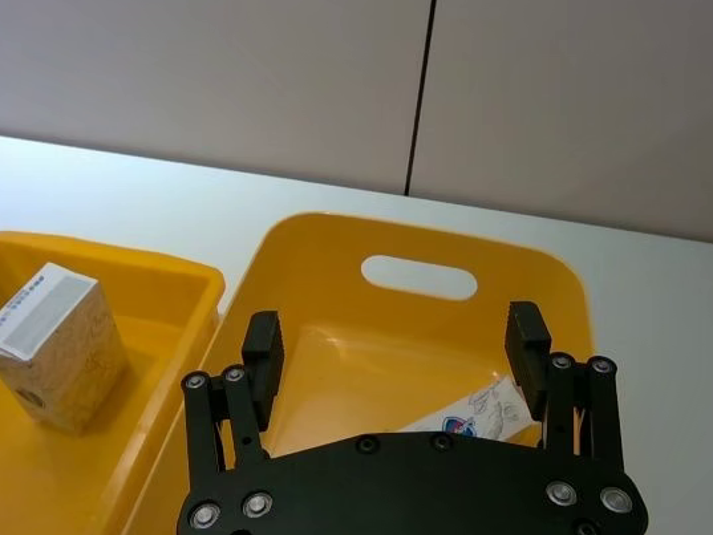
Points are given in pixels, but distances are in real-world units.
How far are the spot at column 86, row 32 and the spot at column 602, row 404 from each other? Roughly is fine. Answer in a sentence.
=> That's roughly 531 millimeters.
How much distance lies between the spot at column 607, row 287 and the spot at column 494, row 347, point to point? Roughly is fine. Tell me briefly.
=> Roughly 145 millimeters in a straight line.
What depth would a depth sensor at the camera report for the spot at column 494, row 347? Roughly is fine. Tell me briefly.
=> Close to 395 millimeters.
